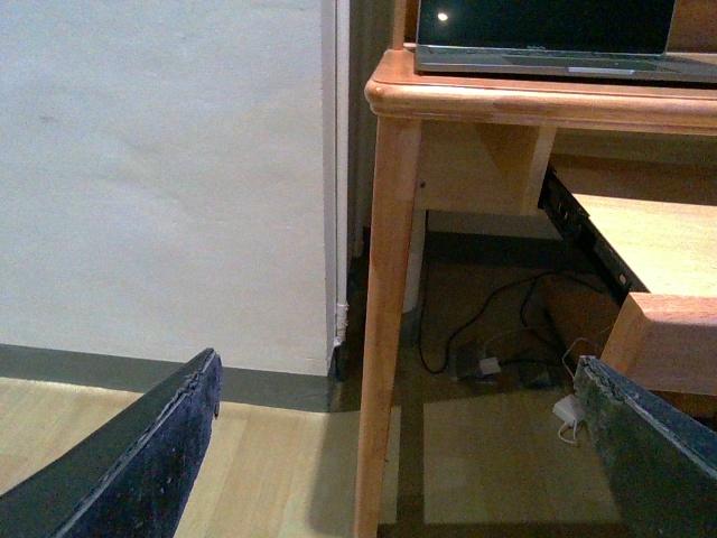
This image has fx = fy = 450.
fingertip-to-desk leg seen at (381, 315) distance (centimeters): 38.1
